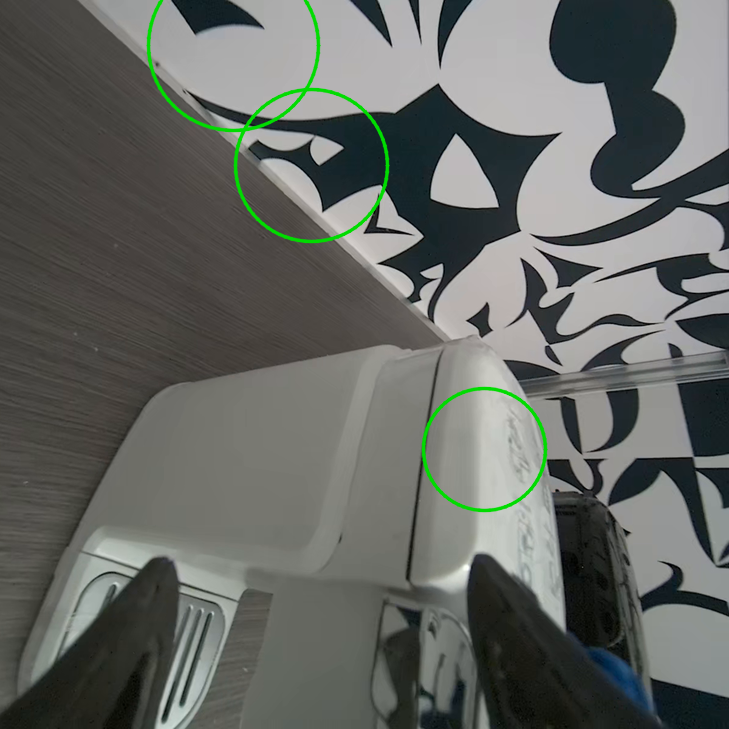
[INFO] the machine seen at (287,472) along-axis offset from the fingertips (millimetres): 65
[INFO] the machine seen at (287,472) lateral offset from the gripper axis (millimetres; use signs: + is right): -11
